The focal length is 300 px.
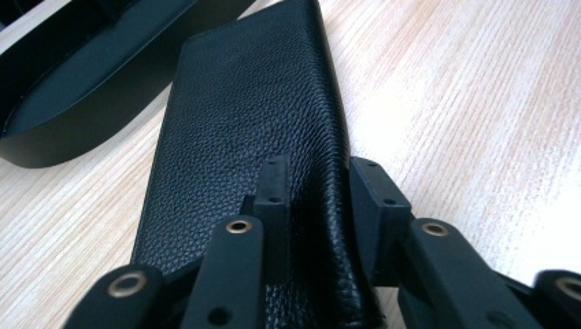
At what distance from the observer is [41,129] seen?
17.0 centimetres

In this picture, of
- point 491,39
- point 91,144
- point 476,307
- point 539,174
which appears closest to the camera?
point 476,307

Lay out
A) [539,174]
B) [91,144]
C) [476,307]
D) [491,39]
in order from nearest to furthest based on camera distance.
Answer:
[476,307] → [539,174] → [491,39] → [91,144]

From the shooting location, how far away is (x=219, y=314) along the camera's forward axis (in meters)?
0.048

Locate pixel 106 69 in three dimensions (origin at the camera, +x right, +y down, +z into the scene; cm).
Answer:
(-15.4, -8.0, 24.7)

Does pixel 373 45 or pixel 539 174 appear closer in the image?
pixel 539 174

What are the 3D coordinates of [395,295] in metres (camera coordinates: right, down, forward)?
(0.031, 0.038, 0.087)

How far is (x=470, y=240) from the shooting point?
10.4 cm

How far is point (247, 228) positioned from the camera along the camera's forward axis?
0.069 metres

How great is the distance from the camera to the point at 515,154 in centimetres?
11.6

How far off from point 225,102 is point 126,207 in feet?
0.253

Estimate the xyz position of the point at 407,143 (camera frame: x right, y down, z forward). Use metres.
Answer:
(0.052, -0.010, 0.132)

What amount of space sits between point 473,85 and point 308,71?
7.8cm

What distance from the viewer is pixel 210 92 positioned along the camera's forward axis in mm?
165

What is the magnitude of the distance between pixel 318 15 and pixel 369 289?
0.161 meters

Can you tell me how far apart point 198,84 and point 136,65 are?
0.159ft

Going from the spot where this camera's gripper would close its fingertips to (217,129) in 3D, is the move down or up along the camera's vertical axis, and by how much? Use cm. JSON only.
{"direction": "up", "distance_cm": 2.4}

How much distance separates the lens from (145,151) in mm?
178

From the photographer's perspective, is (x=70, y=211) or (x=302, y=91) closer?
(x=302, y=91)

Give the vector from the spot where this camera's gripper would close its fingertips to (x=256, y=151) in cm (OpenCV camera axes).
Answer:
(-2.3, -1.3, 0.8)

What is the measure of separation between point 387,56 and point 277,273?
0.450 feet

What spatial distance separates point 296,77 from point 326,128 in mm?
43

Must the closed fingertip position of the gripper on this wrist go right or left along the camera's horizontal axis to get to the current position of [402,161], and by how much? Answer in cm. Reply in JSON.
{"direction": "right", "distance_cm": 3.9}

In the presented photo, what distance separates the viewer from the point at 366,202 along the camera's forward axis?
80mm

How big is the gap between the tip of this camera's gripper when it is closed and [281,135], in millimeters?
25

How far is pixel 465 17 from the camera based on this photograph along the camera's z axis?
165mm

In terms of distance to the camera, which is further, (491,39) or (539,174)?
(491,39)
